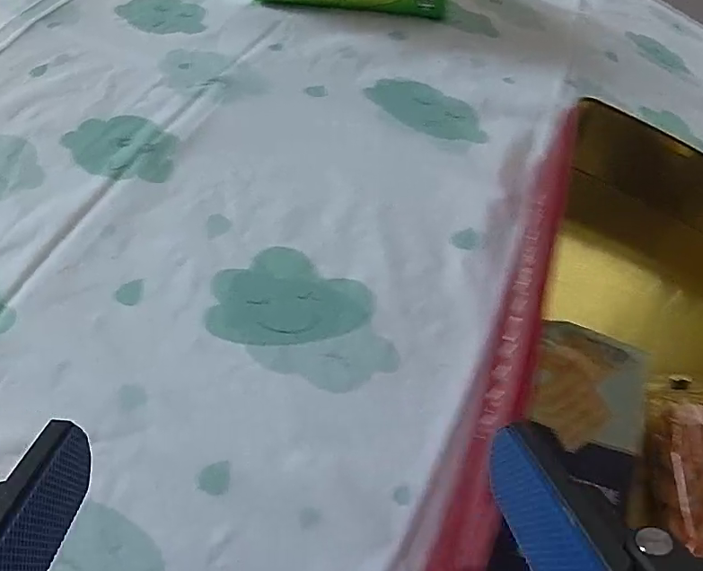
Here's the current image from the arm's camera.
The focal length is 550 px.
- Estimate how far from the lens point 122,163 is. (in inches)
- Roughly 10 inches
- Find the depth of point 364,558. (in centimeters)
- Roughly 17 centimeters
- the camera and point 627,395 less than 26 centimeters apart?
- Yes
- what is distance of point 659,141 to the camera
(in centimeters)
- Roughly 25 centimeters
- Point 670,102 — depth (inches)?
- Roughly 14 inches
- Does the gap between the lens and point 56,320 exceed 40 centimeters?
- No
